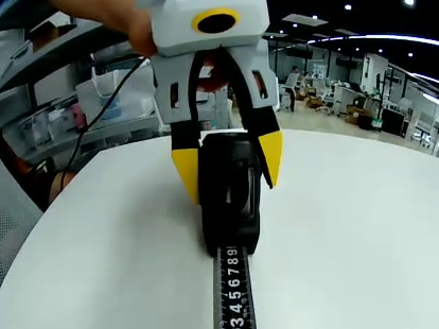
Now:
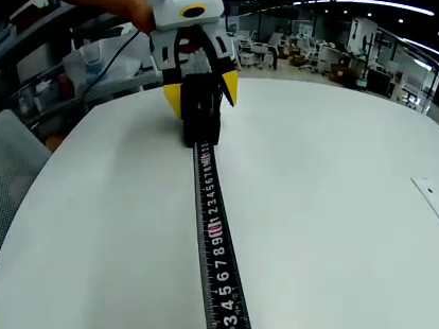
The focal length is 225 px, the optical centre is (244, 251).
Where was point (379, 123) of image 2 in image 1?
[428, 192]
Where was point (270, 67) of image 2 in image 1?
[288, 109]
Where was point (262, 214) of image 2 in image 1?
out of view
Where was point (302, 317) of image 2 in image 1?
out of view
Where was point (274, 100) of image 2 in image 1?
[315, 164]
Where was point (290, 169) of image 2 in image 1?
[357, 300]
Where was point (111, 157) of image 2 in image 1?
[105, 249]
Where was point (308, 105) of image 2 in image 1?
[355, 172]
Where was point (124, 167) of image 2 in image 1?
[120, 274]
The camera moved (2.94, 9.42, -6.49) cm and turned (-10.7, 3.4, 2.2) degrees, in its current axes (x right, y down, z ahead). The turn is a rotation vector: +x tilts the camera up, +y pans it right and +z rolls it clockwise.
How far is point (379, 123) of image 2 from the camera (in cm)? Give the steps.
In image 1: (428, 192)
Lens distortion: too large to triangulate
Depth ≈ 35.6 cm
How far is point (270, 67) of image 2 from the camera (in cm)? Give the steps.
In image 1: (288, 109)
Lens distortion: too large to triangulate
Depth ≈ 330.4 cm
